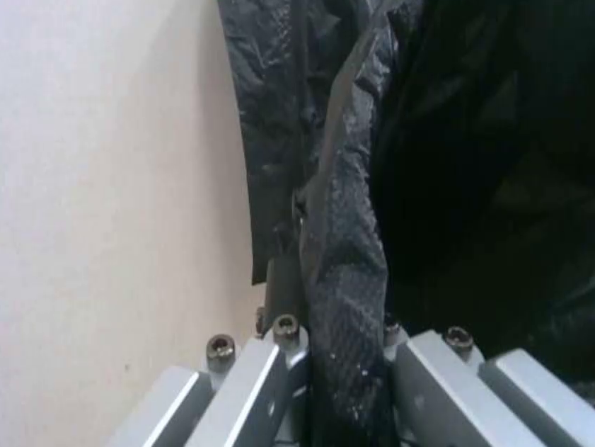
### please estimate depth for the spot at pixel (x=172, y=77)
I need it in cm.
30.2cm

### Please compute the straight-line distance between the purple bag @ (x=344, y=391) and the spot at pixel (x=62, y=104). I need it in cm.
no purple bag in view

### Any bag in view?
yes

